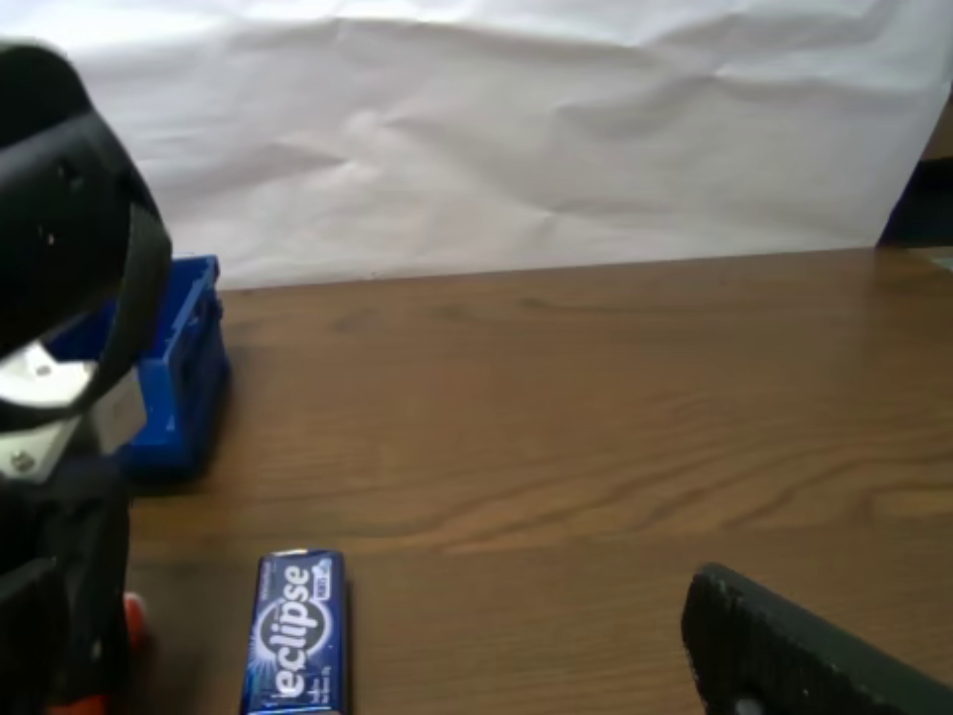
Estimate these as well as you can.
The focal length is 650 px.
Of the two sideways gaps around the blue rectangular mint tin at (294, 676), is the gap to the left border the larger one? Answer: no
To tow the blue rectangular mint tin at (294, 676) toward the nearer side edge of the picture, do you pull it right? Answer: no
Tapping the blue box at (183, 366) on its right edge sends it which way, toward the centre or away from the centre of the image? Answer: away from the centre
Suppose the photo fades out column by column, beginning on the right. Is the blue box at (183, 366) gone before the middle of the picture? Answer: no
